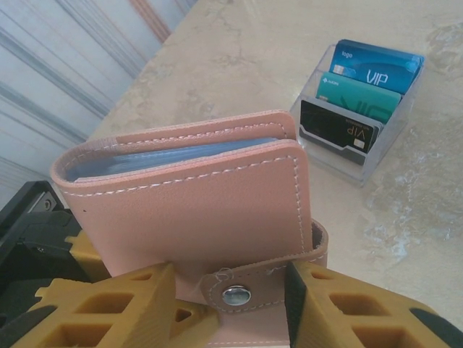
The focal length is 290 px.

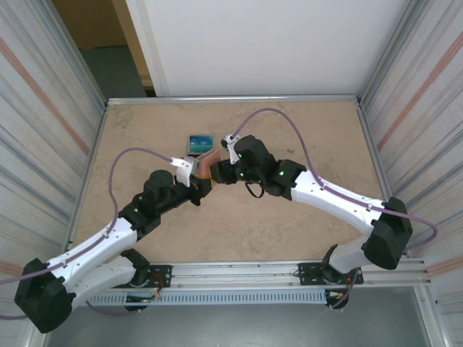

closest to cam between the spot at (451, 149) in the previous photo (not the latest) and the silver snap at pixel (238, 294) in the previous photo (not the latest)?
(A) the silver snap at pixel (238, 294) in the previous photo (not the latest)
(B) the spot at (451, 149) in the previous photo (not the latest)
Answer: A
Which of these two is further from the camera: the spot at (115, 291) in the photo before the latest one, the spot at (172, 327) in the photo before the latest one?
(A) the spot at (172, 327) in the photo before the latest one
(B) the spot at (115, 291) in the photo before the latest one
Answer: A
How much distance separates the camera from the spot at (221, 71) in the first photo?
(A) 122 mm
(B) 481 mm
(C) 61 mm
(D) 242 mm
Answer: B
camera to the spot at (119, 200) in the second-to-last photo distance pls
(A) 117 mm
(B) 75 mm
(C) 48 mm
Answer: B
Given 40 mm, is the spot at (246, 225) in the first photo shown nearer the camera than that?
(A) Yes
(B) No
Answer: B
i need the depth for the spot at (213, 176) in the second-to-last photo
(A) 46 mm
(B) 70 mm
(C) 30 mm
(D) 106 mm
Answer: B
